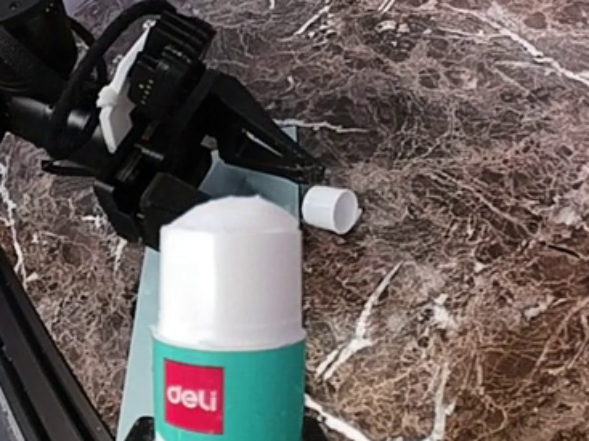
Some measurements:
Suppose the white-capped glue stick at 230,340 and the small white cap at 329,209 switched positions. On which side of the white-capped glue stick at 230,340 would the small white cap at 329,209 then be, right or left?
A. left B. right
A

Of the statements the small white cap at 329,209 is nearer or the white-capped glue stick at 230,340 is nearer, regarding closeness to the lens, which one is an error?
A. the small white cap is nearer B. the white-capped glue stick is nearer
A

